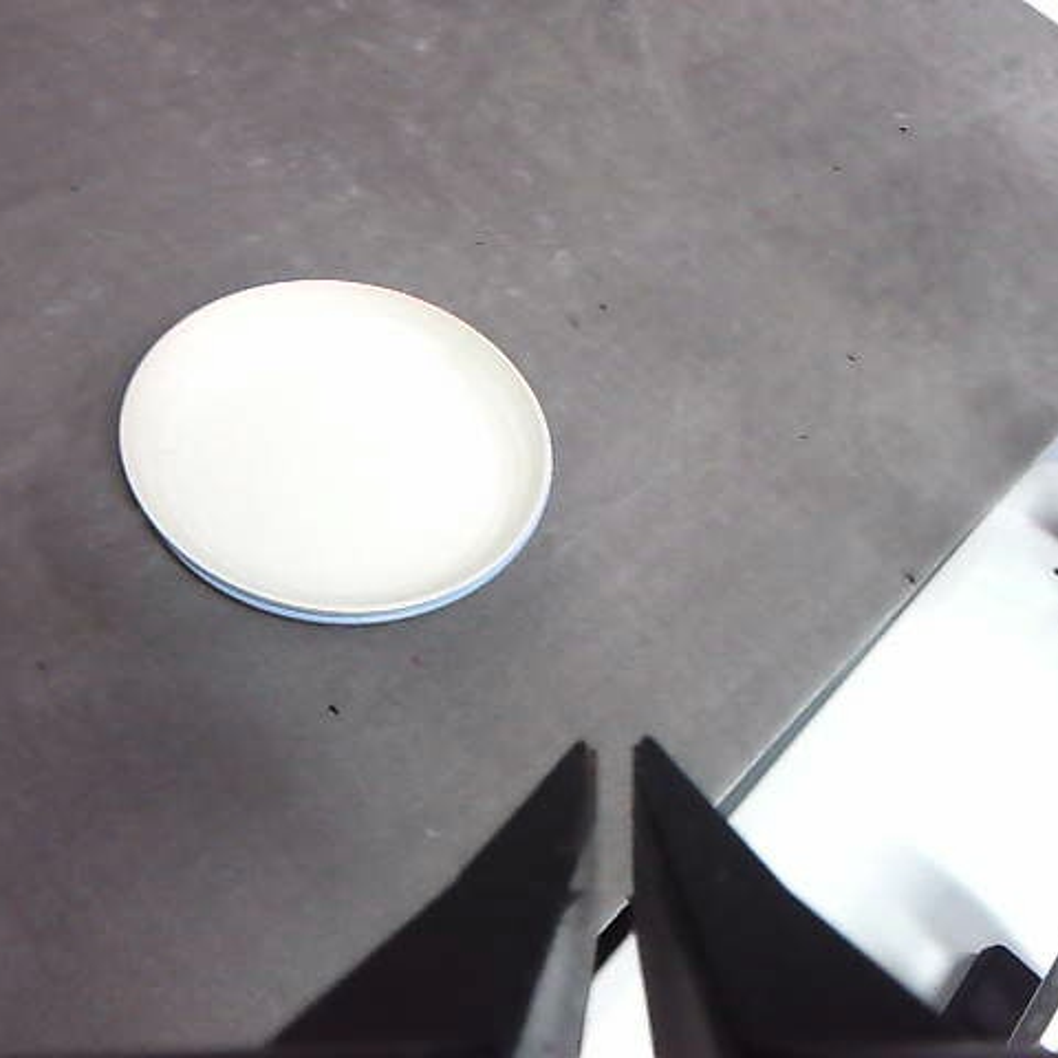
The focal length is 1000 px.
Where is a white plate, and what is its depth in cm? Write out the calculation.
Position in the image: (338, 450)
Edge pixels: (122, 451), (549, 451)
Size in pixels = 549 - 122 = 427 px
Real size ≈ 20.7 cm
Depth = focal length · real size / size in pixels = 1000 · 20.7 / 427 = 48.5 cm
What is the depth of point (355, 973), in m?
0.075
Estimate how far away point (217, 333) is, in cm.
52.3
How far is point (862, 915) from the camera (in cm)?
46.1
